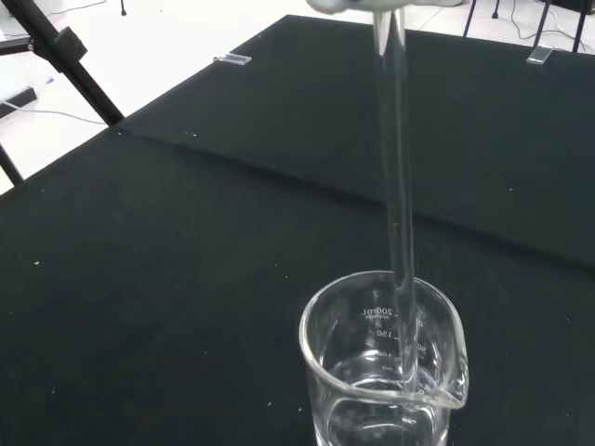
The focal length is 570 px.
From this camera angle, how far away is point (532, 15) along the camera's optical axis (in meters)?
2.58

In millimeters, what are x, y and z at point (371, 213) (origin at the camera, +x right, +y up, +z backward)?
(56, 8, -447)

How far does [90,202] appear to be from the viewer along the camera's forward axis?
19.35 inches

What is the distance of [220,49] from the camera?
2600 mm

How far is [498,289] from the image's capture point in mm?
376

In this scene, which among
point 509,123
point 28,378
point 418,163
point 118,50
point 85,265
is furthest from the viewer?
point 118,50

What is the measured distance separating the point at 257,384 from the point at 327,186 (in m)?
0.20

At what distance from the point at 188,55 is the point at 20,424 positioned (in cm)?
244.3

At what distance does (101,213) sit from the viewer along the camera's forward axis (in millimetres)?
478

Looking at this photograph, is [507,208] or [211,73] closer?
[507,208]

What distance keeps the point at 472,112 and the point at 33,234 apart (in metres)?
0.41

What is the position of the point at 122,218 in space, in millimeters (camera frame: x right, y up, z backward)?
(-146, 4, -469)

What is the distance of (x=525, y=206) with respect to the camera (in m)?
0.44

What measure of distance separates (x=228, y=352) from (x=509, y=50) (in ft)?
1.60

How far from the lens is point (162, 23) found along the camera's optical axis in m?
2.91

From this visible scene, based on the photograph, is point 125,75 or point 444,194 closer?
point 444,194

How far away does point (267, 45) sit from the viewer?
71.9cm

